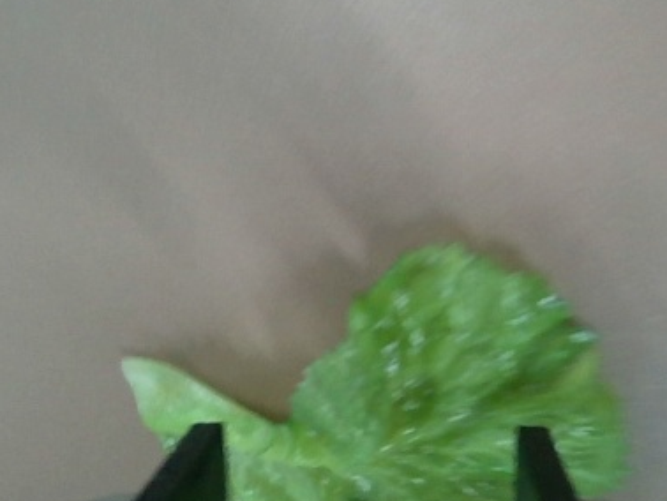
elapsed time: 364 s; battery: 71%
Query: Estimate how far the leaf at <449, 436> lies from the surface at <586, 498> in the physical scene. (Unit: mm)
Result: Around 52 millimeters.
Query: Camera-to-surface at <401, 201> range (mm)?
Result: That's 223 millimeters.
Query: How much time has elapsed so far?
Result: The elapsed time is 364 seconds.
Query: Give me the range from the camera to the leaf at <449, 436>. (Unit: mm)
Result: The leaf at <449, 436> sits about 228 millimeters away.
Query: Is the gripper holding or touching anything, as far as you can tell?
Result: Can't tell; the tips are by the lettuce
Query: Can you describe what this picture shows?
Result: A blurry close-up shows a crinkled green lettuce leaf on a plain greyish-brown surface, with two dark gripper tips at the bottom edge.
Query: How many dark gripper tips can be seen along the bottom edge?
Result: Two
